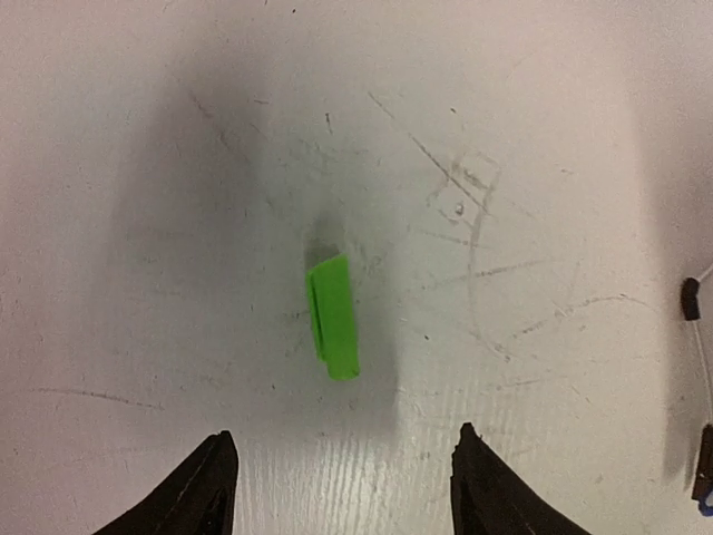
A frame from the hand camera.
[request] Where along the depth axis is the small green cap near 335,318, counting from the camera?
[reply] The range from the camera to the small green cap near 335,318 is 133 millimeters.
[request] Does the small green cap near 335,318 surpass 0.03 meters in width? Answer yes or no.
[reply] No
